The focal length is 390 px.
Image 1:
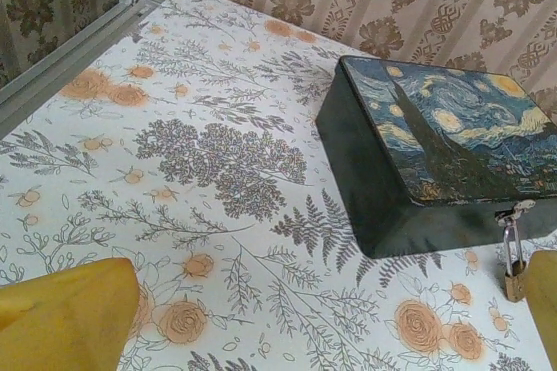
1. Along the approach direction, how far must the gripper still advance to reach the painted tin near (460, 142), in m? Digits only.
0.239
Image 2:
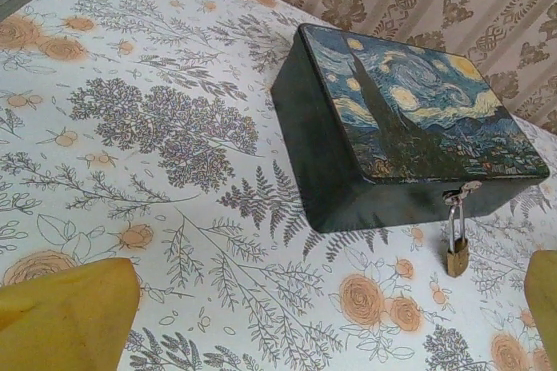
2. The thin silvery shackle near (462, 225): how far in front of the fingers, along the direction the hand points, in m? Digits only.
0.219
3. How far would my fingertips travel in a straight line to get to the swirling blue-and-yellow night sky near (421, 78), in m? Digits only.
0.333
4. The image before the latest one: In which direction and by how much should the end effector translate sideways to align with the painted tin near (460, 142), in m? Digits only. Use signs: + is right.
0.119
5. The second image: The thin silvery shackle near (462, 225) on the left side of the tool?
Nope.
